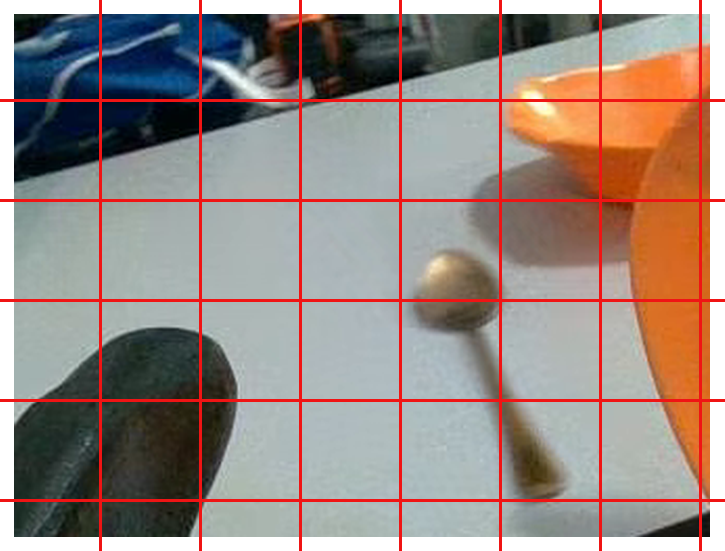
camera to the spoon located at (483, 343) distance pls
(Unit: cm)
roughly 37.3 cm

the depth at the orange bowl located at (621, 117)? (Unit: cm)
roughly 54.6 cm

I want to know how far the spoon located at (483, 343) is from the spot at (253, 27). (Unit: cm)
roughly 84.1 cm

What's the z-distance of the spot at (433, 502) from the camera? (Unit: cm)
roughly 28.8 cm

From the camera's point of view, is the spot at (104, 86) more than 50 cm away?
yes

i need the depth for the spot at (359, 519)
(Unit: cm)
roughly 29.0 cm

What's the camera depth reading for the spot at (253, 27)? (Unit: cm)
roughly 111.3 cm

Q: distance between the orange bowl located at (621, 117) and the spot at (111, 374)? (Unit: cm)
roughly 51.3 cm

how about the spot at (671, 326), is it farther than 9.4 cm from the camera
yes

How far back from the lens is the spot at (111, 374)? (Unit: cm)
roughly 8.4 cm

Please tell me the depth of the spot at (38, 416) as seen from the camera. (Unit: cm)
roughly 7.7 cm

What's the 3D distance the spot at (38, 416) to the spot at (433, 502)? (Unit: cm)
roughly 22.8 cm

